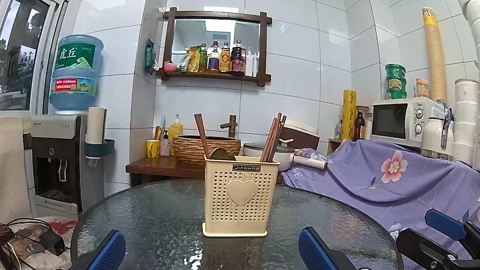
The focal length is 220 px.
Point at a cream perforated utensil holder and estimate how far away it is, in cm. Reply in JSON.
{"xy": [239, 189], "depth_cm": 39.9}
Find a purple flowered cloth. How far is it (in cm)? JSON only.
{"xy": [386, 180], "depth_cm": 74.7}
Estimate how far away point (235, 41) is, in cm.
134.5
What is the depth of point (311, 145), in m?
1.226
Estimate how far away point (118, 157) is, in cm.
109.9
